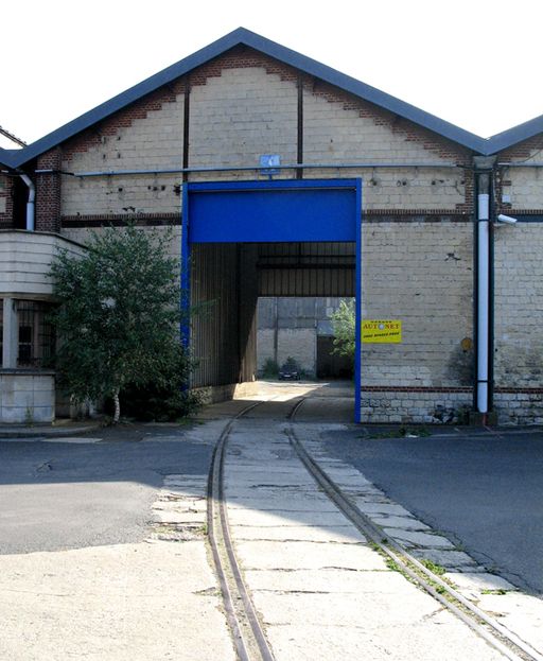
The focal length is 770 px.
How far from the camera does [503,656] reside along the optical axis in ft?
15.0

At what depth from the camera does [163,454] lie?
1391 cm

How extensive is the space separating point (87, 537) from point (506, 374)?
14733mm

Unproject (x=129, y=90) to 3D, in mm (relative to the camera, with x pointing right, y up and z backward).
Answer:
(-3917, 6630, -21234)

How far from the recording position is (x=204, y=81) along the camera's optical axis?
21.4m

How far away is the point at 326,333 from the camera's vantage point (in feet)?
216

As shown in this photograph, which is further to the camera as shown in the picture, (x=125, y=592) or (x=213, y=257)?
(x=213, y=257)

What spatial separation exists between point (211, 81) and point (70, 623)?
61.0 ft

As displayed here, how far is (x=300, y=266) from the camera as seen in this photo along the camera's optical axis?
36.8 m

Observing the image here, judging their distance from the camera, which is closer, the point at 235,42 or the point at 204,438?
the point at 204,438

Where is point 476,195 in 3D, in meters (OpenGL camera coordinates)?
(5.40, 3.54, -20.19)

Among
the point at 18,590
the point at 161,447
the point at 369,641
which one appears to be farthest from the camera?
the point at 161,447

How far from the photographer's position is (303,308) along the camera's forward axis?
6575cm

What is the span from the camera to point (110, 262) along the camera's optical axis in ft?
60.1

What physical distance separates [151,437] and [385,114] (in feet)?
35.1

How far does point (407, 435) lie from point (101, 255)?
839 cm

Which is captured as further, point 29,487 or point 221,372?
point 221,372

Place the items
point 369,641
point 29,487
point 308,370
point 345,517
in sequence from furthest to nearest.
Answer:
point 308,370 → point 29,487 → point 345,517 → point 369,641

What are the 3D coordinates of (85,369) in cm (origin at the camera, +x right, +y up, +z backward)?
(-427, -90, -1759)

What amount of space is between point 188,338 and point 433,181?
25.5 ft

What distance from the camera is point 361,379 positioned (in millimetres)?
20219

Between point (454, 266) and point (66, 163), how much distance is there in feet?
37.0

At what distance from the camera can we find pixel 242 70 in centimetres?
2130
